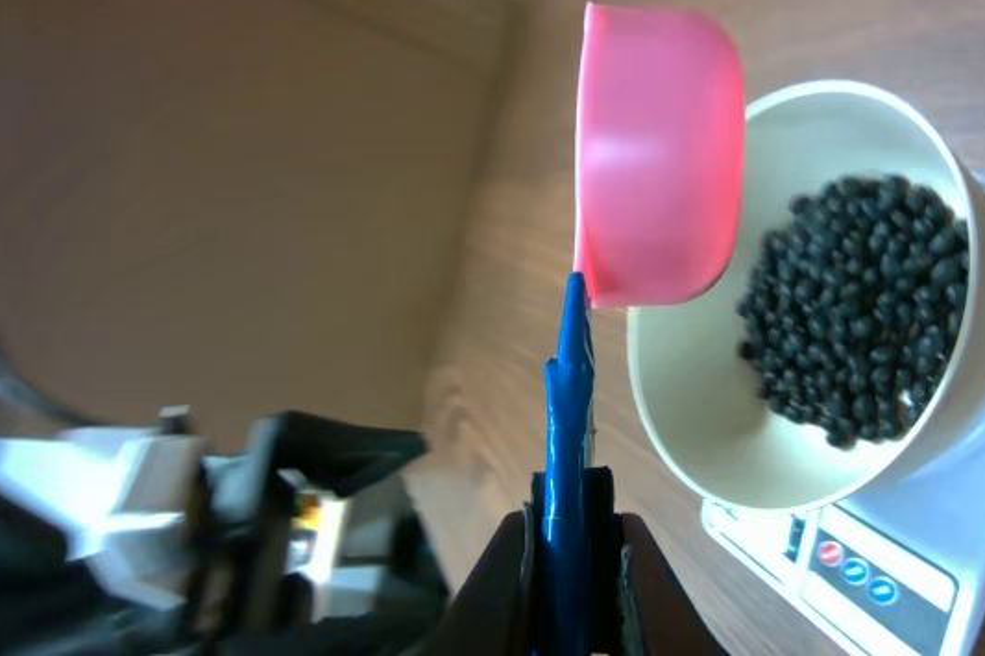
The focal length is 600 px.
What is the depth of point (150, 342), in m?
0.848
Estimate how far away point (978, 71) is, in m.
0.276
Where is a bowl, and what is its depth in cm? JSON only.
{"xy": [832, 128], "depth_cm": 24.1}
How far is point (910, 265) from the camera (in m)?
0.237
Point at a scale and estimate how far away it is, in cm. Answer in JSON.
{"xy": [886, 562], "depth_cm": 25.5}
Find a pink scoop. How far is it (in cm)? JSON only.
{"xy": [660, 102], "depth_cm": 12.4}
